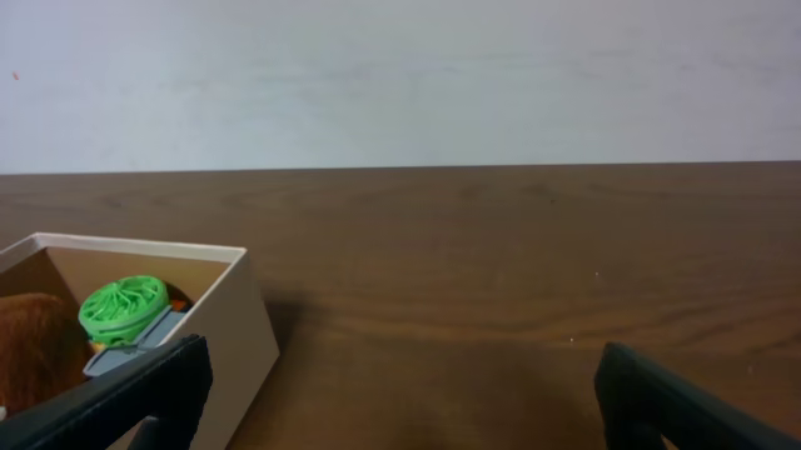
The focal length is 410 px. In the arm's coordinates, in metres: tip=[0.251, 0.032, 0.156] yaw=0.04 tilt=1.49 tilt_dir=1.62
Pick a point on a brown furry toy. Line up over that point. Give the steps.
Brown furry toy: pixel (45, 350)
Spot straight below the gripper: below the picture
Offset right in the picture ≈ -0.224 m
Offset up in the picture ≈ 0.107 m
Picture right, in the arm's axes = (cos(yaw), sin(yaw)) = (cos(0.04), sin(0.04)) = (0.999, 0.040)
Picture up, in the arm's axes = (-sin(yaw), cos(yaw)) = (-0.040, 0.999)
Move = offset right * picture right + offset up * picture up = -0.224 * (0.999, 0.040) + 0.107 * (-0.040, 0.999) = (-0.228, 0.098) m
Goal = tip + move = (0.251, 0.032) + (-0.228, 0.098) = (0.023, 0.130) m
Length of the move = sqrt((-0.228)^2 + 0.098^2) = 0.248 m
Lined up already (within 0.02 m)? 0.248 >= 0.02, so no
